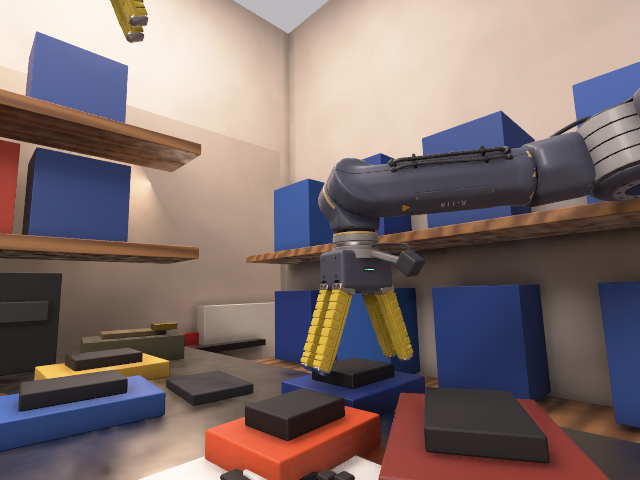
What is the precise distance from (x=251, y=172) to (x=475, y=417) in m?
1.55

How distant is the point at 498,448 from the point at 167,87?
5.914 feet

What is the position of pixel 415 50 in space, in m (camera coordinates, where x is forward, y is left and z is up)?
(1.536, -0.404, 0.802)

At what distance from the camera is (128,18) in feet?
1.29

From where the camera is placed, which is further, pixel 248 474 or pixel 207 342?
pixel 207 342

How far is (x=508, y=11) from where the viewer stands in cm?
127.0

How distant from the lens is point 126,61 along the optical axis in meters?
1.52

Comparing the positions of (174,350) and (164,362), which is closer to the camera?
(164,362)

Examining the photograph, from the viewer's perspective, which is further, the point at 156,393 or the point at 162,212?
the point at 162,212

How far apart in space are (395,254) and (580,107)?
545mm

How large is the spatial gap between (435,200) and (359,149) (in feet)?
4.26

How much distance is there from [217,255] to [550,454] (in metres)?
1.41

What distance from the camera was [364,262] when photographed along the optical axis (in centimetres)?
48.1

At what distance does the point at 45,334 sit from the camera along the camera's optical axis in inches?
29.72

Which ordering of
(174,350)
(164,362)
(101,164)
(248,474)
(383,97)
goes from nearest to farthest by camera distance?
(248,474) < (164,362) < (174,350) < (101,164) < (383,97)

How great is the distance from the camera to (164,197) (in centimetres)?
140.4

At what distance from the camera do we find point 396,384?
1.507 ft

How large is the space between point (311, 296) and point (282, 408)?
77.7cm

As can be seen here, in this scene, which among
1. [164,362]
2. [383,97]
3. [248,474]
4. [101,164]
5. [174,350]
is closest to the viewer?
[248,474]

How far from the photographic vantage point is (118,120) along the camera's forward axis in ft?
3.45

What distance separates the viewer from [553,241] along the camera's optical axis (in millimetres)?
762

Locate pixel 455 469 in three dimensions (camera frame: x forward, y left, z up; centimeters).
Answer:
(24.1, -9.0, -15.2)

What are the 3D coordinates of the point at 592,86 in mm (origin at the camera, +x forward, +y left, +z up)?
(625, -469, 264)
